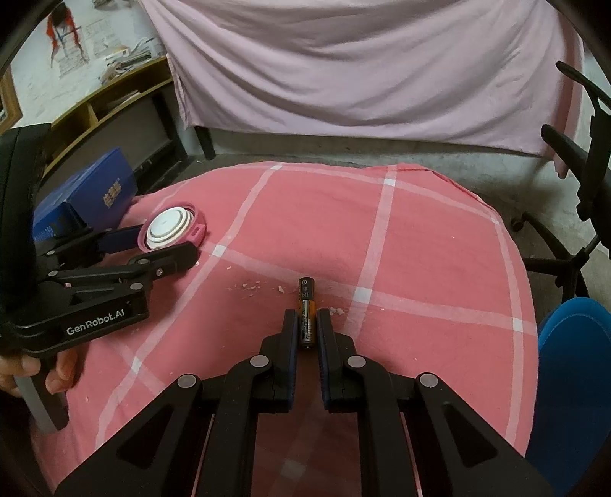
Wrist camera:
Is the surface at (480, 338) further back in the scene than the lid at (172, 227)? Reply YES or NO.
=> NO.
In this picture, how far from the camera is the surface at (360, 269), in inches? Answer in a sentence.
=> That's 5.4 in.
How much distance lies between the pink sheet at (363, 69) and the lid at (172, 227), point to point, in inches? Answer in a sentence.
=> My estimate is 32.0 in.
When you look at this picture and think about how far things are from the camera, which would you say is nearer, the pink sheet at (363, 69) or the surface at (282, 355)? Answer in a sentence.
=> That's the surface at (282, 355).
Please tell me whether the surface at (144, 215) or the surface at (349, 85) is farther from the camera. Answer in a sentence.
=> The more distant is the surface at (349, 85).
